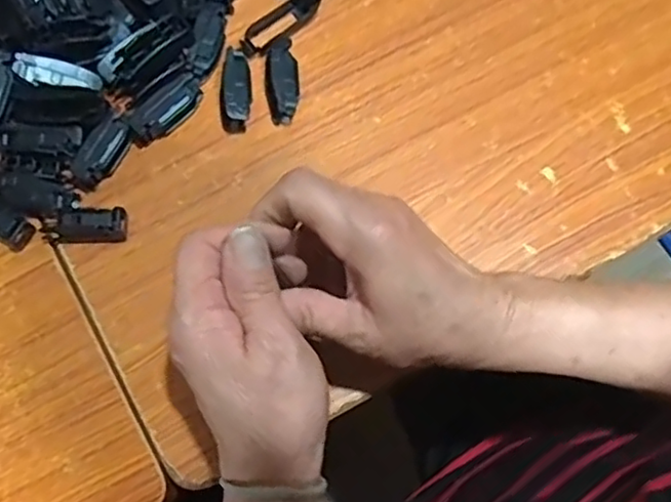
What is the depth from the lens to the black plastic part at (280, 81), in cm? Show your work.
Edges: (279, 37), (285, 125)
Actual size across the line of sight ≈ 5.3 cm
Size in the image = √((285 - 279)² + (125 - 37)²) = 88 px
Focal length ≈ 650 px
Distance from the camera = focal length · actual size / size in the image = 650 · 5.3 / 88 = 39.1 cm
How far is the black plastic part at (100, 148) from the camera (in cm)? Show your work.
Edges: (123, 120), (77, 186)
Actual size across the line of sight ≈ 4.7 cm
Size in the image = √((123 - 77)² + (186 - 120)²) = 80 px
Distance from the camera = focal length · actual size / size in the image = 650 · 4.7 / 80 = 38.2 cm
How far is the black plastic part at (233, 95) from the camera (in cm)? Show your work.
Edges: (235, 48), (235, 133)
Actual size across the line of sight ≈ 5.2 cm
Size in the image = 133 - 48 = 85 px
Distance from the camera = focal length · actual size / size in the image = 650 · 5.2 / 85 = 39.8 cm
